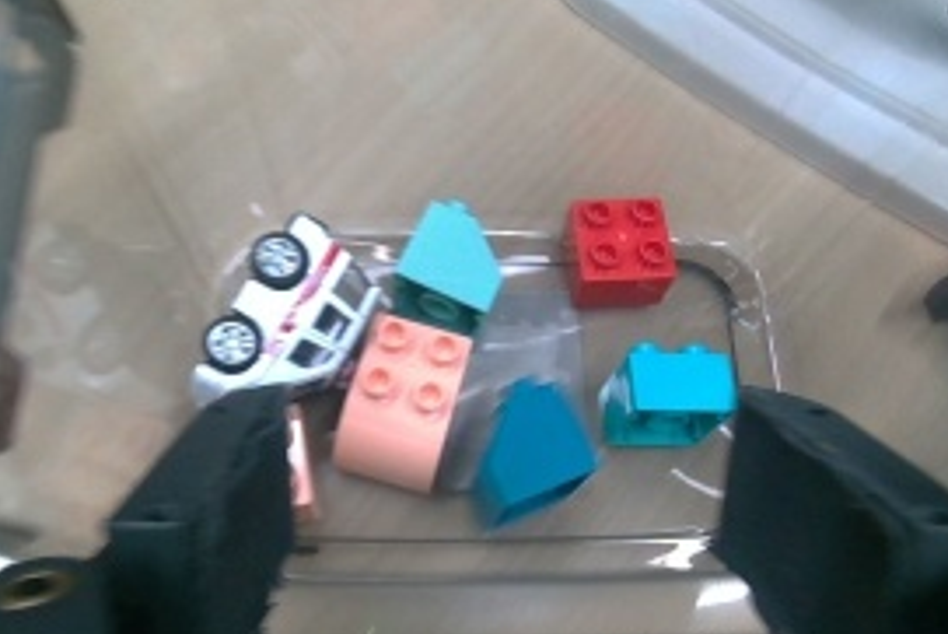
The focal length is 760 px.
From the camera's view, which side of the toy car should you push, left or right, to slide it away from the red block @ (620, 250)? right
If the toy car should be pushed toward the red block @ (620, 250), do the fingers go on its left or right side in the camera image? left
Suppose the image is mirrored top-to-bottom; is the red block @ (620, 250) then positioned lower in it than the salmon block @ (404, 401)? yes
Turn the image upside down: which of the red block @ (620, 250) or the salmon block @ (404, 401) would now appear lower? the red block
